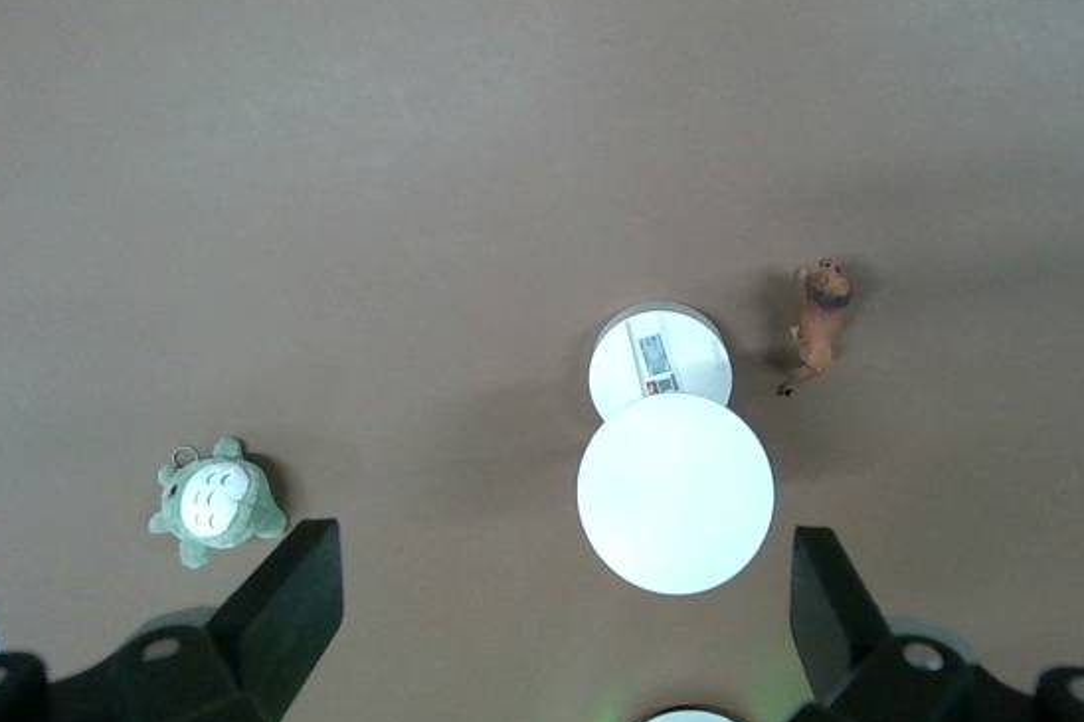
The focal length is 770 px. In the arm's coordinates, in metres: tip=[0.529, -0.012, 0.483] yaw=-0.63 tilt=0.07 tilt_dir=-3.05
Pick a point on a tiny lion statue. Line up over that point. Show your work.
Tiny lion statue: pixel (827, 287)
Going straight down, the gripper lands at: (631, 278)
Gap right in the picture ≈ 0.148 m
Gap up in the picture ≈ 0.000 m
Picture right, in the arm's axes = (cos(yaw), sin(yaw)) = (cos(-0.63), sin(-0.63)) = (0.808, -0.589)
Picture up, in the arm's axes = (-sin(yaw), cos(yaw)) = (0.589, 0.808)
Move = gap right × picture right + gap up × picture up = 0.148 × (0.808, -0.589) + 0.000 × (0.589, 0.808) = (0.120, -0.087) m
Target = tip + move = (0.529, -0.012) + (0.120, -0.087) = (0.649, -0.099) m
Length of the move = √(0.120² + (-0.087)²) = 0.148 m
Lined up before the move (within 0.02 m)? 0.148 ≥ 0.02, so no
